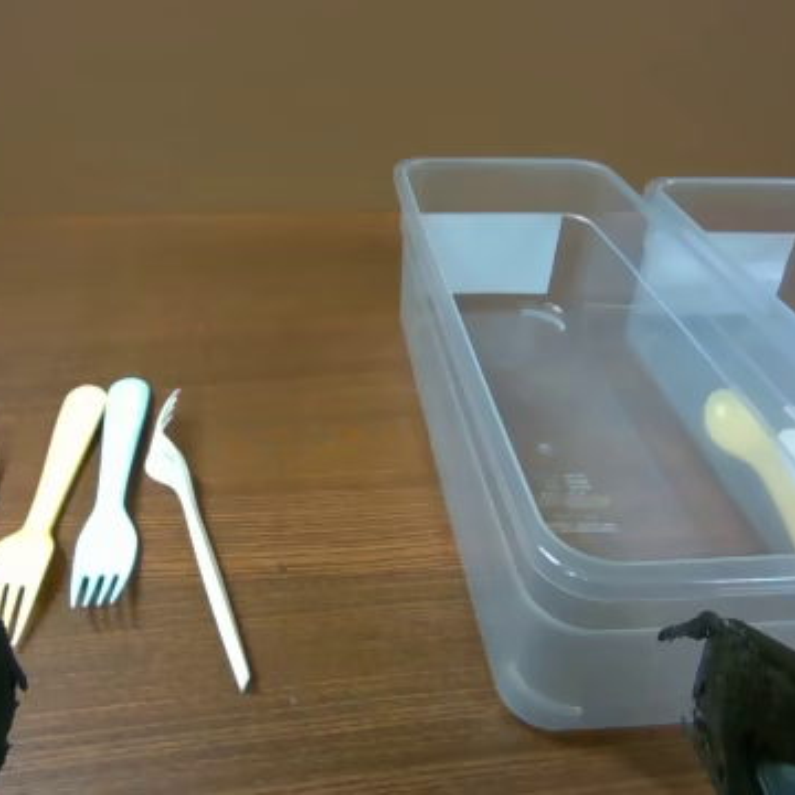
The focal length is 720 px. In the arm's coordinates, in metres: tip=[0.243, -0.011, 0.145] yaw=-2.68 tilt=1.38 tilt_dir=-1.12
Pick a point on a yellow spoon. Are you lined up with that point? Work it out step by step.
Yellow spoon: pixel (738, 431)
Where the gripper would land, going straight down: below the picture
Gap right in the picture: about 0.180 m
Gap up in the picture: about 0.198 m
Picture right, in the arm's axes = (cos(yaw), sin(yaw)) = (cos(-2.68), sin(-2.68)) = (-0.895, -0.445)
Picture up, in the arm's axes = (-sin(yaw), cos(yaw)) = (0.445, -0.895)
Move = gap right * picture right + gap up * picture up = 0.180 * (-0.895, -0.445) + 0.198 * (0.445, -0.895) = (-0.073, -0.257) m
Target = tip + move = (0.243, -0.011) + (-0.073, -0.257) = (0.170, -0.268) m
Length of the move = sqrt((-0.073)^2 + (-0.257)^2) = 0.267 m
Lined up (within 0.02 m)? 0.267 >= 0.02, so no
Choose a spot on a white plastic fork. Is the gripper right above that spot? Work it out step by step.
White plastic fork: pixel (104, 553)
Where the gripper would land, going straight down: below the picture
Gap right in the picture: about -0.100 m
Gap up in the picture: about 0.145 m
Picture right, in the arm's axes = (cos(yaw), sin(yaw)) = (cos(-2.68), sin(-2.68)) = (-0.895, -0.445)
Picture up, in the arm's axes = (-sin(yaw), cos(yaw)) = (0.445, -0.895)
Move = gap right * picture right + gap up * picture up = -0.100 * (-0.895, -0.445) + 0.145 * (0.445, -0.895) = (0.154, -0.085) m
Target = tip + move = (0.243, -0.011) + (0.154, -0.085) = (0.397, -0.096) m
Length of the move = sqrt(0.154^2 + (-0.085)^2) = 0.176 m
Lined up (within 0.02 m)? 0.176 >= 0.02, so no
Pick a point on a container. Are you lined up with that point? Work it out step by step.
Container: pixel (610, 378)
Where the gripper would land, going straight down: below the picture
Gap right in the picture: about 0.154 m
Gap up in the picture: about 0.290 m
Picture right, in the arm's axes = (cos(yaw), sin(yaw)) = (cos(-2.68), sin(-2.68)) = (-0.895, -0.445)
Picture up, in the arm's axes = (-sin(yaw), cos(yaw)) = (0.445, -0.895)
Move = gap right * picture right + gap up * picture up = 0.154 * (-0.895, -0.445) + 0.290 * (0.445, -0.895) = (-0.009, -0.328) m
Target = tip + move = (0.243, -0.011) + (-0.009, -0.328) = (0.234, -0.339) m
Length of the move = sqrt((-0.009)^2 + (-0.328)^2) = 0.328 m
Lined up (within 0.02 m)? 0.328 >= 0.02, so no
